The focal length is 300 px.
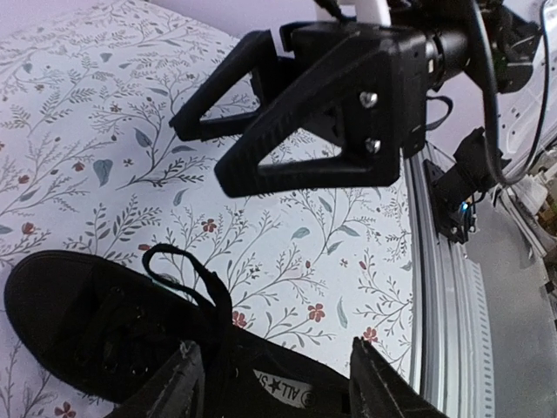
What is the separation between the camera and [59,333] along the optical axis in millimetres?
121

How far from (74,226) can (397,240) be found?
357 mm

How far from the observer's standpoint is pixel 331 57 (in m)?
0.106

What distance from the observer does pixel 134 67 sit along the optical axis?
0.355 metres

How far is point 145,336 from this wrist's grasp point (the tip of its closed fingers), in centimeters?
9.0

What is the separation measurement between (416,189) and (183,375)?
0.481 meters

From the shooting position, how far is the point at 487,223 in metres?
0.538

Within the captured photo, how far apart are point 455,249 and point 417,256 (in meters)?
0.112

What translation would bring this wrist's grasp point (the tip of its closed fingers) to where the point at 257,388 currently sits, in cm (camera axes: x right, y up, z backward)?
(-1.1, -4.9, -4.8)

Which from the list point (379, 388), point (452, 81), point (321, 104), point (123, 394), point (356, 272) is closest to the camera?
point (379, 388)

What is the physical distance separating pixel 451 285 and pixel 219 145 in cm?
35.7

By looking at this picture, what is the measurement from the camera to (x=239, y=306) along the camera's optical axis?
225 millimetres

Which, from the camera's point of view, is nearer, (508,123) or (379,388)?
(379,388)

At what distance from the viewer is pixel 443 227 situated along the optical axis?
415 mm

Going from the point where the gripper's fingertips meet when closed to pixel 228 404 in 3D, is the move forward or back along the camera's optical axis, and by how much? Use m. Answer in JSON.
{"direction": "forward", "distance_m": 0.037}

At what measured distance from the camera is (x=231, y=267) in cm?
24.4

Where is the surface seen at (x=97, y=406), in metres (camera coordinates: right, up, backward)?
(-0.114, -0.129, -0.136)

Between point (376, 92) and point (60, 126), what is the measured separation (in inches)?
11.91

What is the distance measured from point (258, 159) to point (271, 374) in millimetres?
123

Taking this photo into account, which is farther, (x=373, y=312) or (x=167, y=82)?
(x=167, y=82)

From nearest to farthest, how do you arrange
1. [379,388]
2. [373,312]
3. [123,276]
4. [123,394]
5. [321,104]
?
[379,388] < [321,104] < [123,394] < [123,276] < [373,312]

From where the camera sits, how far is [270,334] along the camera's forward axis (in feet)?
0.725

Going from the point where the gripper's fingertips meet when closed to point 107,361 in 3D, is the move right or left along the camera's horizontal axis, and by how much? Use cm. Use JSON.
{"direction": "left", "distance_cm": 9.0}

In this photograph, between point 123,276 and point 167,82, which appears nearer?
point 123,276

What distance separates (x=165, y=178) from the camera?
0.270 metres

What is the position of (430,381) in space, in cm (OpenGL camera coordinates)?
(16.3, -18.6, -24.6)

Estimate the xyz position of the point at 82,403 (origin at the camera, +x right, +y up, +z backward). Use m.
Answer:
(-0.124, -0.127, -0.132)
